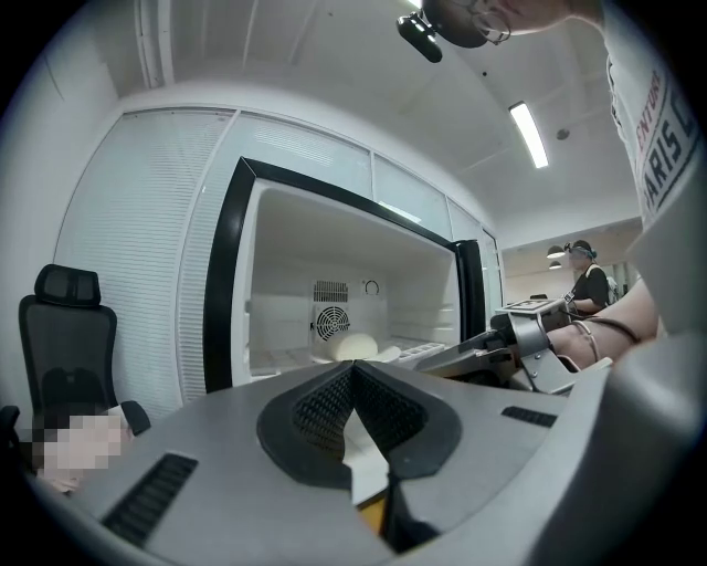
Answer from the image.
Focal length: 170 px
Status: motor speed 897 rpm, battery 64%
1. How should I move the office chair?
Push it gently by its backrest so that it rolls without tipping.
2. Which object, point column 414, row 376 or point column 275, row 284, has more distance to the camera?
The farther one is point column 275, row 284.
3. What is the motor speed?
The motor speed is 897 rpm.
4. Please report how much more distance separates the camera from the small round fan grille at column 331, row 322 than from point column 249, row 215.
Estimated 9.4 inches.
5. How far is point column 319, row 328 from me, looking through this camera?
I'd say 13.4 inches.
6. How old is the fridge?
I can't tell the fridge's age from a photo.
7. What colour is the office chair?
Black
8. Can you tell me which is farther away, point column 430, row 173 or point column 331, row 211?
point column 430, row 173
